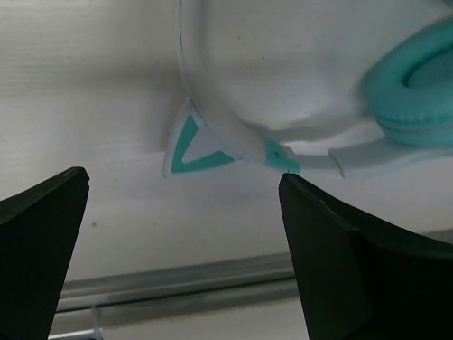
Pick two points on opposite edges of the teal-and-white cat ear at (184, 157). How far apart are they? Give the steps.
Physical size ≈ 3.7 cm
Endpoints: (165, 175), (212, 132)
Apparent size = sqrt((212 - 165)^2 + (175 - 132)^2) = 64 px
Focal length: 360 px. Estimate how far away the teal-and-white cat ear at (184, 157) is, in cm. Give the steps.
Depth = focal length * physical size / apparent size = 360 * 3.7 / 64 = 20.8 cm
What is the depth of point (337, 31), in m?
0.213
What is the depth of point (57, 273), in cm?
12.3
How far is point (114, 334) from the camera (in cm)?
26.2
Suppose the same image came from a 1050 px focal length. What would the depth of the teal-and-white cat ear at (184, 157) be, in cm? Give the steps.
Depth = focal length * physical size / apparent size = 1050 * 3.7 / 64 = 60.7 cm
